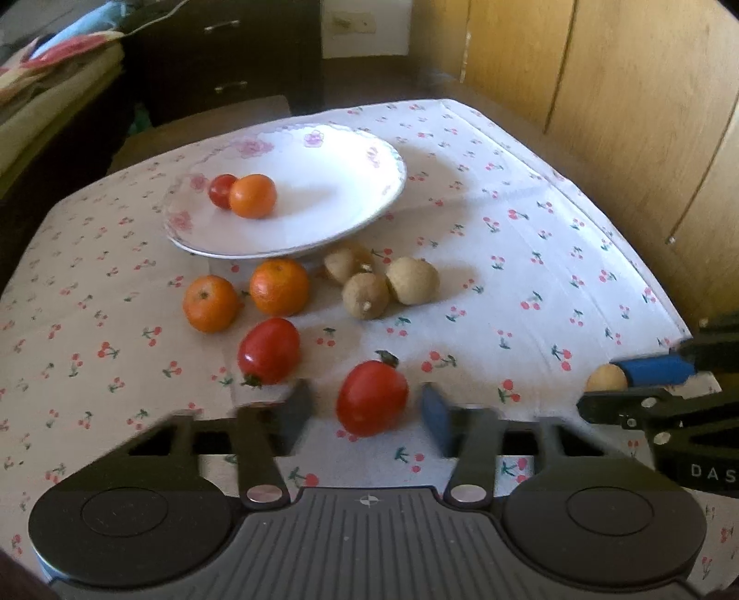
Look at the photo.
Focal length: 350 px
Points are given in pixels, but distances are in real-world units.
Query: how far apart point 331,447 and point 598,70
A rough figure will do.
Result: Around 84 centimeters, point to point.
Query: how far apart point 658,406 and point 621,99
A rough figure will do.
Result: Around 71 centimeters, point to point.
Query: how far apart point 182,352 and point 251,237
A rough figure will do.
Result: Around 10 centimeters, point to point.
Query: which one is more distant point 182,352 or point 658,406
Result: It's point 182,352.
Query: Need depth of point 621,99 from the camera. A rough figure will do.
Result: 46 centimeters, roughly.
